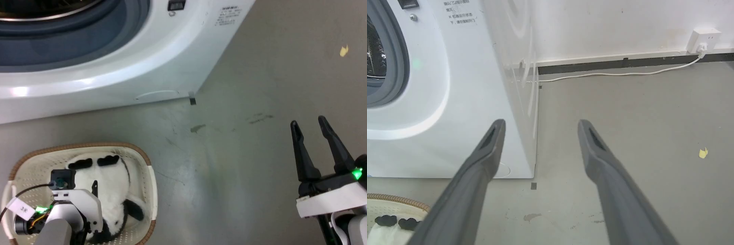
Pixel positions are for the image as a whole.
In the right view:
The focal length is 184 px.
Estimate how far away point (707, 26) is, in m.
0.686
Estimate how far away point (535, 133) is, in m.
0.599
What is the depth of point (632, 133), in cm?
60.2
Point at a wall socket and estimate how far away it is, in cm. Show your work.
Location: (703, 39)
Opposite edges: (689, 41), (718, 40)
Size in the image = sqrt((718 - 689)^2 + (41 - 40)^2) = 29 px
Physical size: about 10.8 cm
Depth = focal length * physical size / size in the image = 184 * 10.8 / 29 = 68.5 cm
